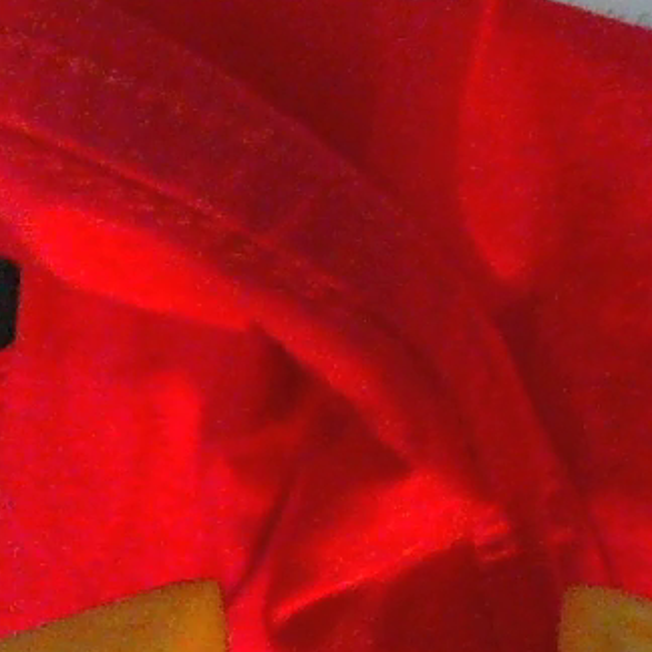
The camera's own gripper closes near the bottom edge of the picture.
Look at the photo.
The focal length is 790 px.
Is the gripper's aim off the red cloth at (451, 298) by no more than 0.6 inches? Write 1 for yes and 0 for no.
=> 0
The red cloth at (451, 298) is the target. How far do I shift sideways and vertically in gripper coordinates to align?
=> Right: 8 millimetres, up: 32 millimetres.
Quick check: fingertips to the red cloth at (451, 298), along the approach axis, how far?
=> 25 millimetres.
